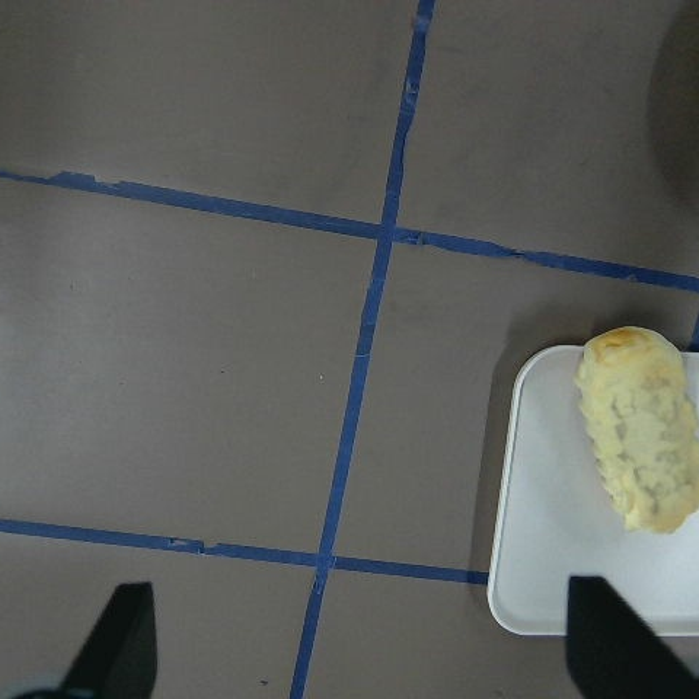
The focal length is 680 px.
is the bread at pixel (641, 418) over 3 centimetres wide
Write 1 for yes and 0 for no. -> 1
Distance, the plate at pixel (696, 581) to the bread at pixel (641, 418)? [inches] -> About 6.9 inches apart.
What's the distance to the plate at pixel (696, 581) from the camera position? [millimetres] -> It's about 514 millimetres away.
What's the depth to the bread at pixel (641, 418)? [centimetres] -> Around 43.6 centimetres.
